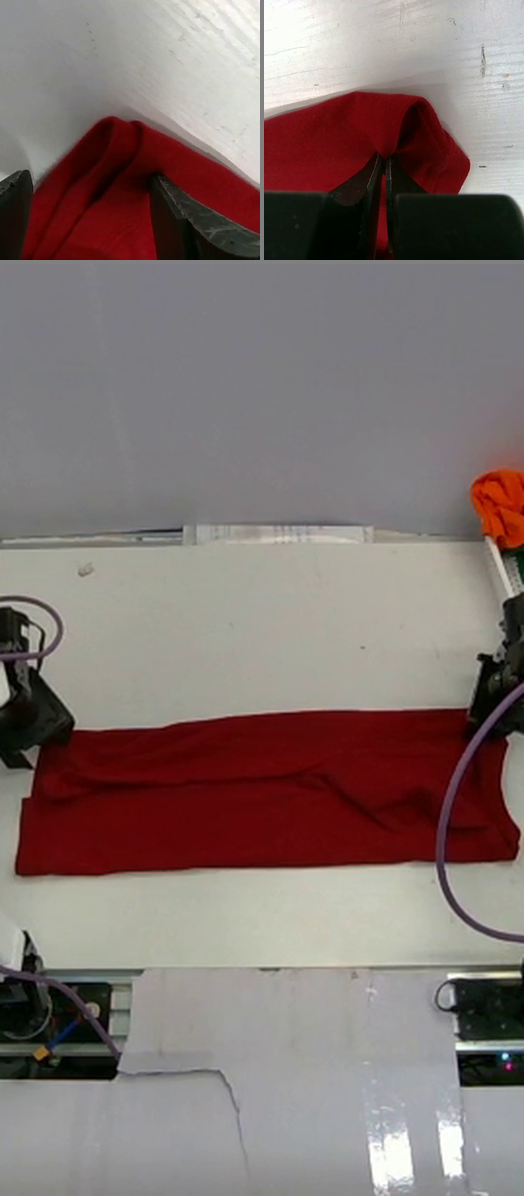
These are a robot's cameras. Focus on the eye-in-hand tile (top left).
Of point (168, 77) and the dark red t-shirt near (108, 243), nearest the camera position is point (168, 77).
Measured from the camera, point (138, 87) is 13.6cm away.
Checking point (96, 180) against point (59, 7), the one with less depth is point (59, 7).
